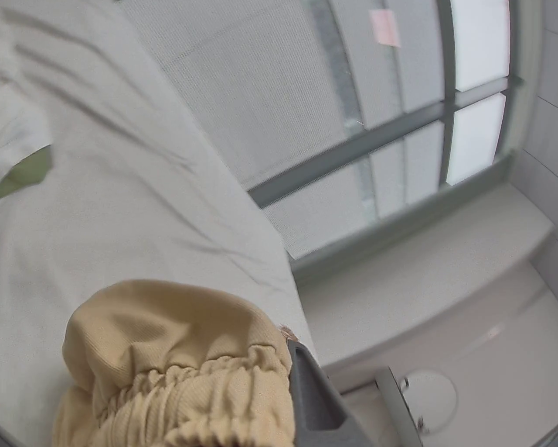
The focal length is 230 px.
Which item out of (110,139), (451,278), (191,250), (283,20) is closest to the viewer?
(110,139)

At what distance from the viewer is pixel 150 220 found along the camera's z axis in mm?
398

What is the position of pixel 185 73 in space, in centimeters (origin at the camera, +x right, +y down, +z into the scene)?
(-44.9, -72.5, 92.2)

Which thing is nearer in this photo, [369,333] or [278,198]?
[278,198]

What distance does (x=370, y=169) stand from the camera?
1.537 metres

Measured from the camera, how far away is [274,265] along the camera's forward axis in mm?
1143

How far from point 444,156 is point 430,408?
2.427 meters

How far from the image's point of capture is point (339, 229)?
1875 millimetres

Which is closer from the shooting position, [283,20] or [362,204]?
[283,20]

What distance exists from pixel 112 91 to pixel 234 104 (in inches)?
30.74

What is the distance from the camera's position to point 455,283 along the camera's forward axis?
5.453ft

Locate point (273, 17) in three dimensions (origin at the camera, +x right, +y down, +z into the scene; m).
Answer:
(-0.021, -0.978, 0.844)

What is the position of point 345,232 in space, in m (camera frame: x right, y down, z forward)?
(0.574, 0.080, 1.922)

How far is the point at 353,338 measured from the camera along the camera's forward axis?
174.5 centimetres

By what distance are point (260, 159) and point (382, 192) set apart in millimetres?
1020

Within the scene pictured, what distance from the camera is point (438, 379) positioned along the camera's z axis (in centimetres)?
173.3

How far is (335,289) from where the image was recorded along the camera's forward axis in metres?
2.051

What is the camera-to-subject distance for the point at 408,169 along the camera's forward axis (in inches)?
64.57

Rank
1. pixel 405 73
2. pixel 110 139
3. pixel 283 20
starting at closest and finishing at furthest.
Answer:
1. pixel 110 139
2. pixel 283 20
3. pixel 405 73

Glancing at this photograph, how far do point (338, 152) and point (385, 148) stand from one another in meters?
0.353

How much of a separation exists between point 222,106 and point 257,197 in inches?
24.07

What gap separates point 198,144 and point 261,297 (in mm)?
644

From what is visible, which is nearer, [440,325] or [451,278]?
[451,278]
